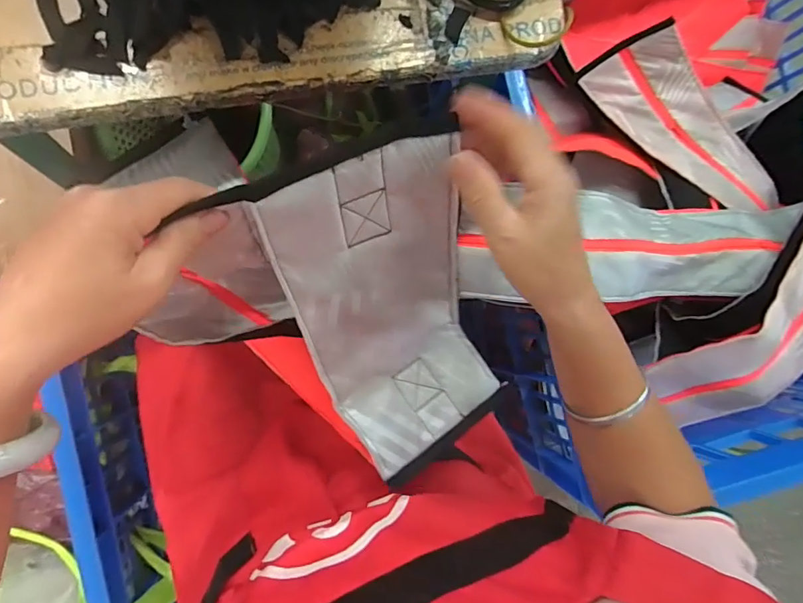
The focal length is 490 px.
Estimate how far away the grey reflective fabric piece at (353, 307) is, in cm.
36.9
